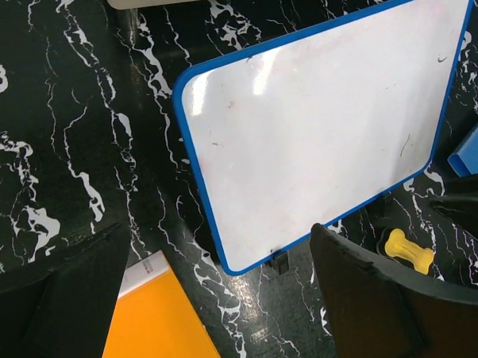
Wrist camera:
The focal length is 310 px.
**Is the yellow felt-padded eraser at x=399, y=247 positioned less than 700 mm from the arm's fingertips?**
yes

